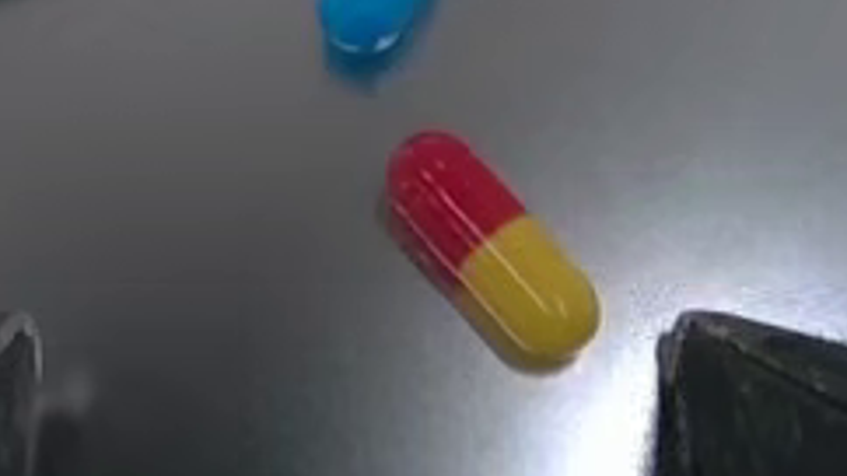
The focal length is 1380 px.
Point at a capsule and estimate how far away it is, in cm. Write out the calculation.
Location: (460, 218)
Endpoints: (400, 152), (580, 353)
Span in pixels = √((580 - 400)² + (353 - 152)²) = 270 px
True span ≈ 2.1 cm
Depth = focal length · true span / span in pixels = 1380 · 2.1 / 270 = 10.7 cm
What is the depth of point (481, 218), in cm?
10.9
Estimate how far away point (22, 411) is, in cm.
10.6
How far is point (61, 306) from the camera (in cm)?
11.2
